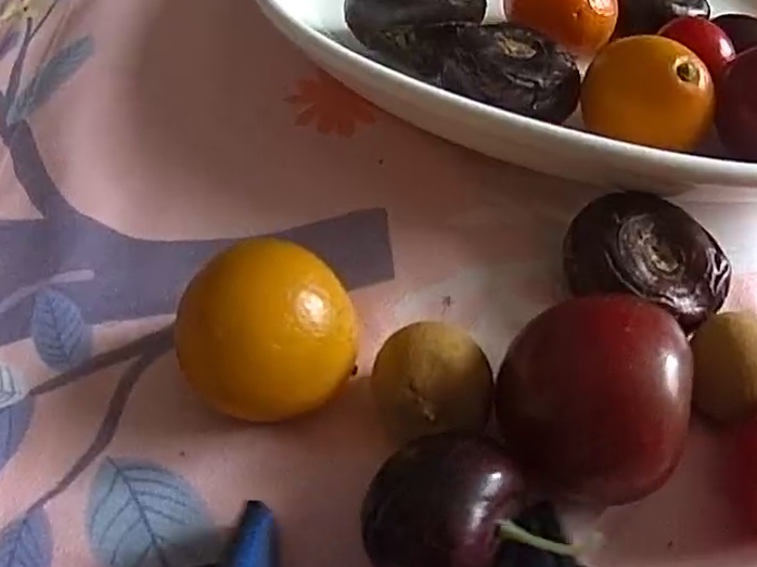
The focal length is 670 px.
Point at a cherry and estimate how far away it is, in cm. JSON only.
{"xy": [444, 515], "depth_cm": 10.7}
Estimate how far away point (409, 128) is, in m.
0.190
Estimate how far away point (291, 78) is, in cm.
20.3
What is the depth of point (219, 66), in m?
0.207
